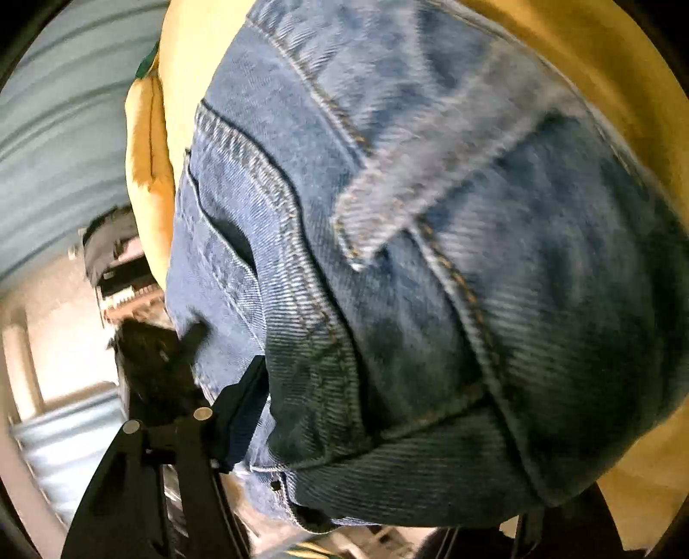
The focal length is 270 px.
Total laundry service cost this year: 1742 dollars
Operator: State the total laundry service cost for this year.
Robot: The total laundry service cost this year is 1742 dollars.
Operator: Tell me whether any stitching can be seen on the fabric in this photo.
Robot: Yes, it can.
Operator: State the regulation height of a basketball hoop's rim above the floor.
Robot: A regulation basketball rim is 10 feet (about 3.05 metres) above the floor.
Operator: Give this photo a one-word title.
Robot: Denim
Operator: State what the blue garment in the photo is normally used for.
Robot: Wearing as clothing
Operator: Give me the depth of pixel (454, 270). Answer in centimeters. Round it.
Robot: 5 cm.
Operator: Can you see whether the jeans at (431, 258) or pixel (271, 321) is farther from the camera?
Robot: Pixel (271, 321).
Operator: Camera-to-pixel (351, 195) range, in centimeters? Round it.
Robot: 7 cm.
